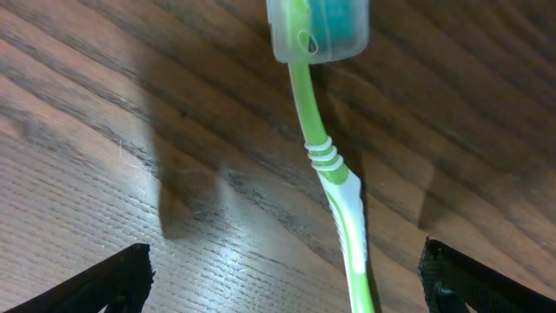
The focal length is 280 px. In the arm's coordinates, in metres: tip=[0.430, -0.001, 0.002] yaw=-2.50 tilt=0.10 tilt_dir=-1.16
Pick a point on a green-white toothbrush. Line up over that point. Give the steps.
Green-white toothbrush: pixel (319, 26)
Going straight down, the gripper lands at: (277, 235)
Gap right in the image ~ 0.010 m
Gap up in the image ~ 0.071 m
Image right, in the arm's axes = (cos(yaw), sin(yaw)) = (cos(-2.50), sin(-2.50)) = (-0.801, -0.598)
Image up, in the arm's axes = (-sin(yaw), cos(yaw)) = (0.598, -0.801)
Move = gap right * image right + gap up * image up = 0.010 * (-0.801, -0.598) + 0.071 * (0.598, -0.801) = (0.034, -0.063) m
Target = tip + move = (0.430, -0.001) + (0.034, -0.063) = (0.464, -0.064) m
Length of the move = sqrt(0.034**2 + (-0.063)**2) = 0.072 m
Lined up before the move (within 0.02 m)? 0.072 >= 0.02, so no
